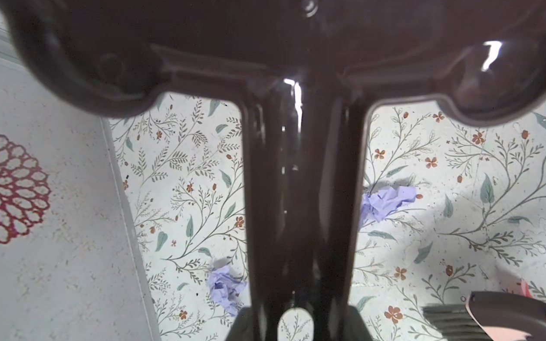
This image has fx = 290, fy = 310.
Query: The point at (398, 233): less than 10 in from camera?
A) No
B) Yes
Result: A
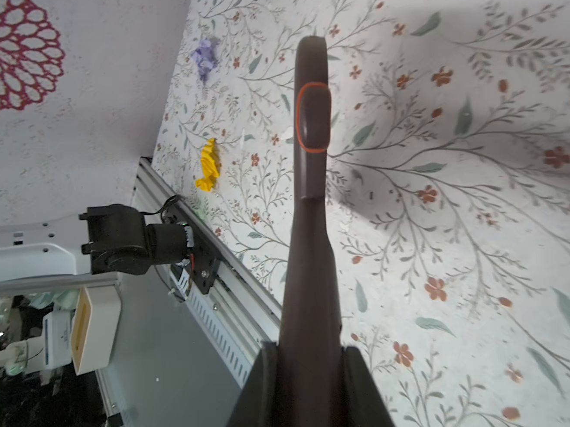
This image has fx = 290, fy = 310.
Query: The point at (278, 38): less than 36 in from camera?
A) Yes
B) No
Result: A
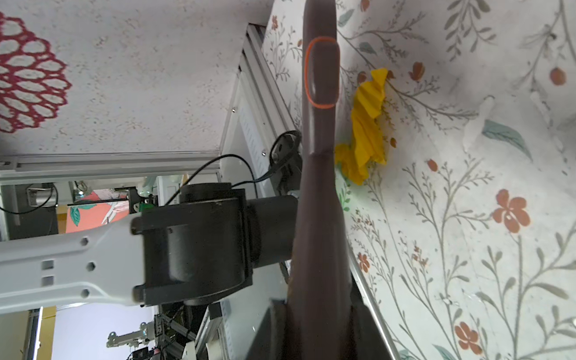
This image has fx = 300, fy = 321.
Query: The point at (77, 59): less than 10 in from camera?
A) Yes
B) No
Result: B
